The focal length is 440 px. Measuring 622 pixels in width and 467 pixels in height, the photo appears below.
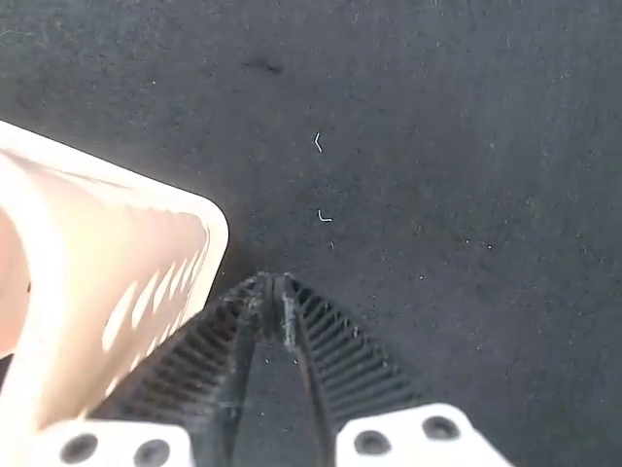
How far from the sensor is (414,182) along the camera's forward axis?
0.709 ft

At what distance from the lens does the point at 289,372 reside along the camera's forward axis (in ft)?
0.70

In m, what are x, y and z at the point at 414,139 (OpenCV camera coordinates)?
(0.046, -0.046, 0.215)

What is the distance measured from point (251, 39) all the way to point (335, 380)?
17.2 centimetres

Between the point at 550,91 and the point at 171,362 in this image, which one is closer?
the point at 171,362

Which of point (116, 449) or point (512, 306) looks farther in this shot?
point (512, 306)

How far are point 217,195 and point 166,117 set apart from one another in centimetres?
4.3

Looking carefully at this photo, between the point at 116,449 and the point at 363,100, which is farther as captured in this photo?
the point at 363,100

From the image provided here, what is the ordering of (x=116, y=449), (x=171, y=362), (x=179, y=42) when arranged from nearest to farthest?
(x=116, y=449)
(x=171, y=362)
(x=179, y=42)

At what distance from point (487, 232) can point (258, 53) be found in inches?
5.56

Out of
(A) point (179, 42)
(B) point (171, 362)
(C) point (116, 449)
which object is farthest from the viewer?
(A) point (179, 42)

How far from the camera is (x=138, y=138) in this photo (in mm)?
204

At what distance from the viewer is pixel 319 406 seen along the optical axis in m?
0.09

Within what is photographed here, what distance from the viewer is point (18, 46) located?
0.650 ft

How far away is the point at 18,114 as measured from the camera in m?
0.20

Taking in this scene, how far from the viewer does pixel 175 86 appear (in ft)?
0.67

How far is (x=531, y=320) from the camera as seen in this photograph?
8.81 inches

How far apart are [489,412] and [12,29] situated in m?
0.29

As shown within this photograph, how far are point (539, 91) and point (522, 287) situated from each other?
9.8 cm

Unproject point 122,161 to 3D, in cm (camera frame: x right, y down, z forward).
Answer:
(-9.2, -3.3, 20.4)

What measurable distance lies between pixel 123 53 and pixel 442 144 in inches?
6.15

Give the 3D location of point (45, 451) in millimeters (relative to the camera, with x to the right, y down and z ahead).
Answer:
(-45, 36, 72)

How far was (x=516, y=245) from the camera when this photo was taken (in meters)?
0.22
